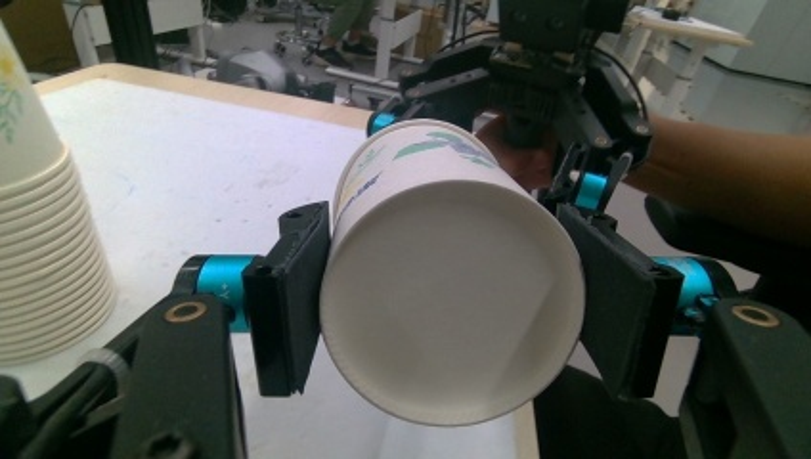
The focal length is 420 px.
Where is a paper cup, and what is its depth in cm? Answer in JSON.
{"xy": [454, 297], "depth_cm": 8.4}
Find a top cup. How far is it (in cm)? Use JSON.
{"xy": [29, 138], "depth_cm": 17.1}
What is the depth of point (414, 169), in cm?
8.9
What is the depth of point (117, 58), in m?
1.181
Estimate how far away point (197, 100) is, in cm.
50.4
